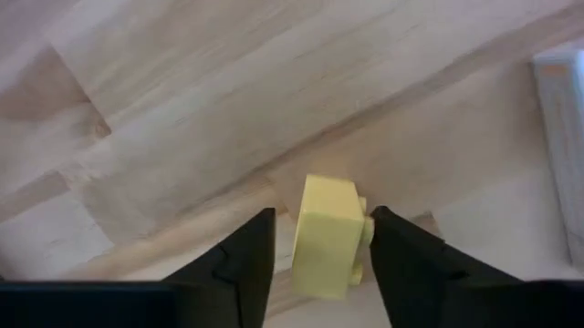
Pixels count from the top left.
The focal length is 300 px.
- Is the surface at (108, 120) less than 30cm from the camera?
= yep
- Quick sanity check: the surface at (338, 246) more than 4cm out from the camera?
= yep
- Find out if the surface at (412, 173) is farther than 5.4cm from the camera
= yep
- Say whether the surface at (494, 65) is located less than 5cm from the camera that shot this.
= nope
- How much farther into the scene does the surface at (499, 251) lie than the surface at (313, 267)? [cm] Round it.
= 3
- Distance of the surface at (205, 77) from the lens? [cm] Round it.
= 11
